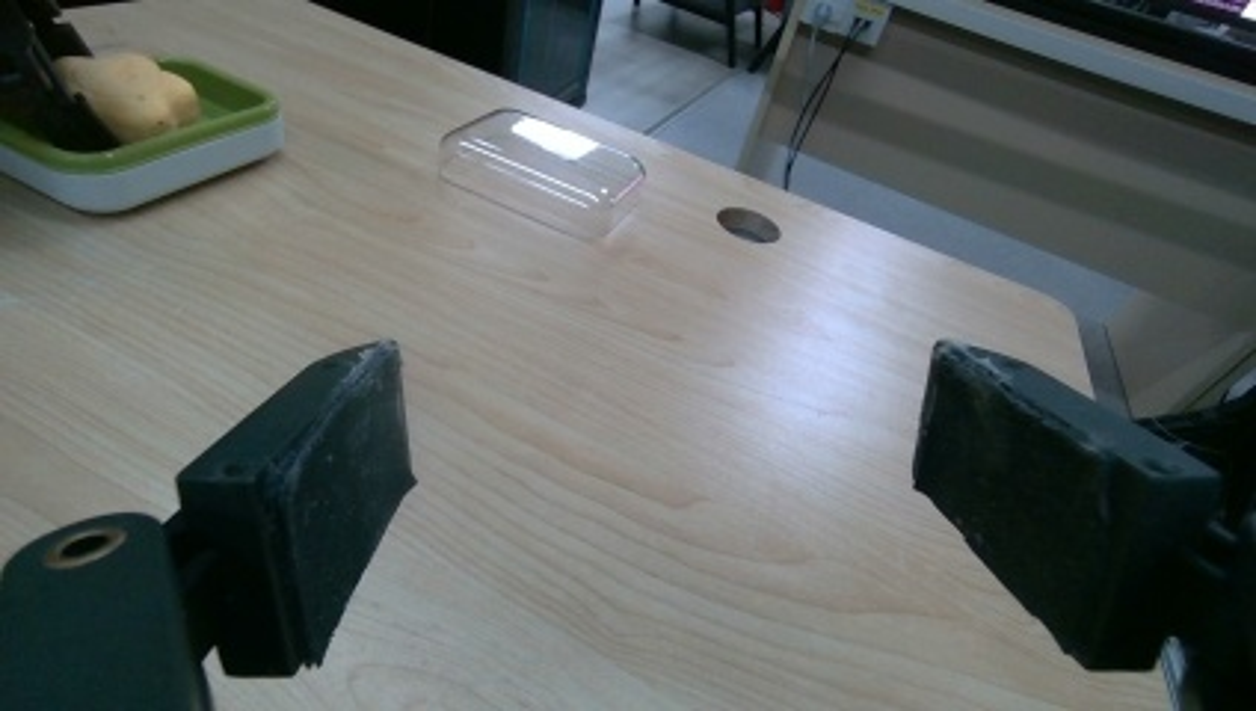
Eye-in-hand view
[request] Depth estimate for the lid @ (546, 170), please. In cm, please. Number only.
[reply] 42.1
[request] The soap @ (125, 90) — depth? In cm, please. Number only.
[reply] 33.2
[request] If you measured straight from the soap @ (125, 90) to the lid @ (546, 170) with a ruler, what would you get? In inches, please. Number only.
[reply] 8.9
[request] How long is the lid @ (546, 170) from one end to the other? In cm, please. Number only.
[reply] 13.4
